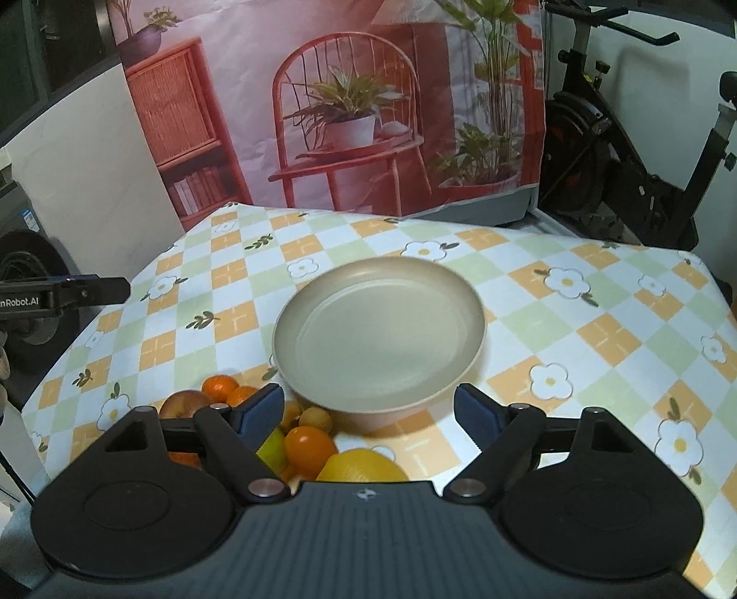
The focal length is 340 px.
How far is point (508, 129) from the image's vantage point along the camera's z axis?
97.6 cm

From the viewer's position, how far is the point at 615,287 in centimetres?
32.1

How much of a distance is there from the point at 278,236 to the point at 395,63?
0.629 meters

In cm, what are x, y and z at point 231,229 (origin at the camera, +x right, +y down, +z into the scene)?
(-24.1, -13.3, 57.2)

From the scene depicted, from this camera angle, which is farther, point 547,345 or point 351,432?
point 547,345

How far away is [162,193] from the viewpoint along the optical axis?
1013mm

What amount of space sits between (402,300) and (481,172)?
89.8cm

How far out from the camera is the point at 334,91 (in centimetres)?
76.7

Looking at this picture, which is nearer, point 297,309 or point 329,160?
point 297,309

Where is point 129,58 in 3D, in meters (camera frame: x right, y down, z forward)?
(-0.565, -0.586, 0.511)

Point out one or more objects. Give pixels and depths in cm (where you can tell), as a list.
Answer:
- apple (182, 403): 23.0 cm
- printed backdrop (346, 106): 80.1 cm
- beige plate (378, 336): 32.3 cm
- lemon (362, 466): 18.6 cm
- green fruit (272, 447)
- table (599, 322): 28.9 cm

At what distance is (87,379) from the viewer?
342 mm

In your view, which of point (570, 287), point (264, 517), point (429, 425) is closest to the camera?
point (264, 517)

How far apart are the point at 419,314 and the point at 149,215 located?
114.4 cm

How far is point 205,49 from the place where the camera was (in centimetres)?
58.1

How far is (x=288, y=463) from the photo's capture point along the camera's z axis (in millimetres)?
228

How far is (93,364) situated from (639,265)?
0.746m

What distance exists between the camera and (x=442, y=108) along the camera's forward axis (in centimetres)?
88.1
